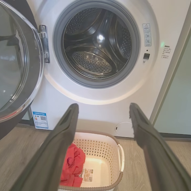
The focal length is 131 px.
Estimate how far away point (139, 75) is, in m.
0.57
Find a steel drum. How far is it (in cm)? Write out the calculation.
Position in the image: (97, 45)
Endpoints: (63, 43), (131, 43)
Size in the image = 131 - 63 = 68 px
True size ≈ 26.0 cm
Distance from the camera = focal length * true size / size in the image = 131 * 26.0 / 68 = 50.1 cm
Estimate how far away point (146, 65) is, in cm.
54.4
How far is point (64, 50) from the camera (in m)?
0.52
